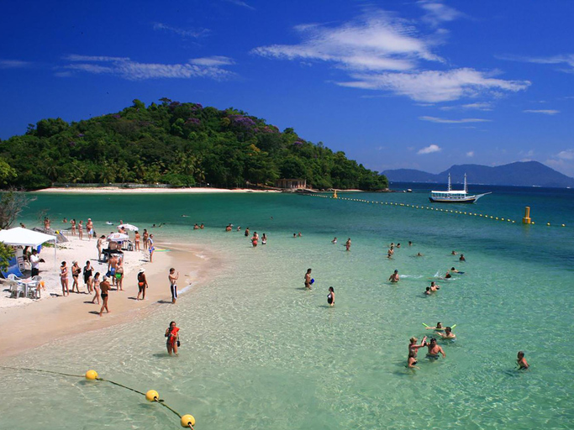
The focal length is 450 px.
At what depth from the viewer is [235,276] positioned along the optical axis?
21883 mm

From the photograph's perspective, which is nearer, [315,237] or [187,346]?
[187,346]

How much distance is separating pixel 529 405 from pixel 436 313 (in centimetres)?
618

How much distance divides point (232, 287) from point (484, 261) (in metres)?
16.1

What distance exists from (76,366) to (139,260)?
1387cm

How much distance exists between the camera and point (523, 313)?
1645cm

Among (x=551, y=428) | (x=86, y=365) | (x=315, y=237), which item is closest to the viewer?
(x=551, y=428)

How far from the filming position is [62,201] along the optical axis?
226 feet

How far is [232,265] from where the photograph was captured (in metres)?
24.7

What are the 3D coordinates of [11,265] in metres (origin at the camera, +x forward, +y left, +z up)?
(18.39, 11.16, -2.06)

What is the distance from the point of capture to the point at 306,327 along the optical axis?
14785mm

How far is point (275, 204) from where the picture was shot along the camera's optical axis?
245ft

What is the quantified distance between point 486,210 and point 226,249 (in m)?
56.3

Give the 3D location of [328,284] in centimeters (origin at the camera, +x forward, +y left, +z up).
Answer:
(2050, -190, -319)

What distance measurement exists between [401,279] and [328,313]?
6.82 metres

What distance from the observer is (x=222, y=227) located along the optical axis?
42.3 m

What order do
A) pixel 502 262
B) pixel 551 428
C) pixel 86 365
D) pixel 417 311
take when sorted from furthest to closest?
pixel 502 262
pixel 417 311
pixel 86 365
pixel 551 428

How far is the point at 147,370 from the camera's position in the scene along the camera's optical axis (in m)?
11.4

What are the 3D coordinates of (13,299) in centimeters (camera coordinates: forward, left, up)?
(1591, 958, -297)

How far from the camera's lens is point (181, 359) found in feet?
39.9

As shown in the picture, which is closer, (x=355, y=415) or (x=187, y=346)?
(x=355, y=415)

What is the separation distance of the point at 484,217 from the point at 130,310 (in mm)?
53296

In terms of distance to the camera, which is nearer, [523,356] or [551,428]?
[551,428]
